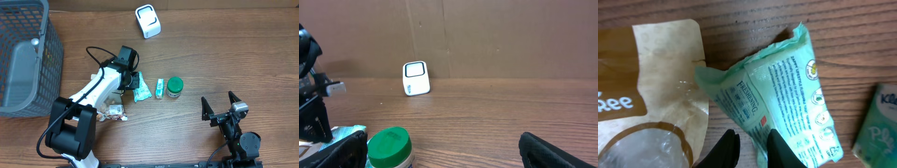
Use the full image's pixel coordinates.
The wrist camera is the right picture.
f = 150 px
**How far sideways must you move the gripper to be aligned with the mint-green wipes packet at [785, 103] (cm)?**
Right 2.8cm

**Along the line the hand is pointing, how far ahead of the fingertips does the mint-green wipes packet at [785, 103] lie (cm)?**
Approx. 2.2cm

